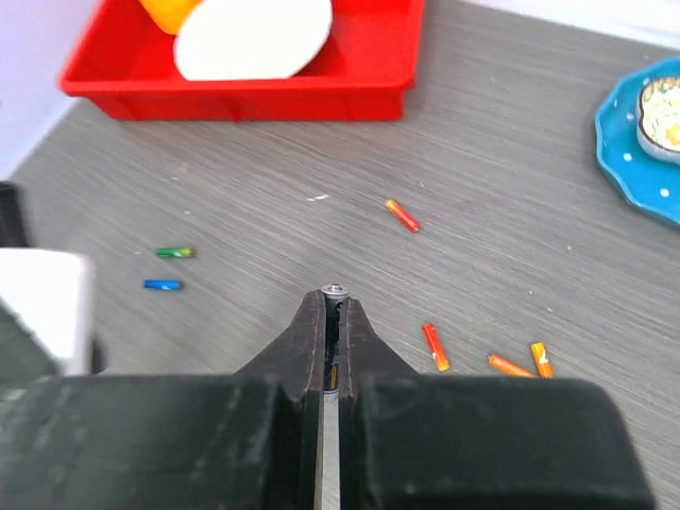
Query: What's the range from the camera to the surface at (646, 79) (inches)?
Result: About 16.3in.
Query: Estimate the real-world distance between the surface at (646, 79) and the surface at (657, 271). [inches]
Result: About 7.9in.
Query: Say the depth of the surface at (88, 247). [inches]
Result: About 19.6in.
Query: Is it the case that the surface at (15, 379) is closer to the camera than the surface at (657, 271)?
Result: Yes.
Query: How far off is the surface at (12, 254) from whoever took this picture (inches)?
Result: About 7.4in.
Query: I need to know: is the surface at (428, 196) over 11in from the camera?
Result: Yes.
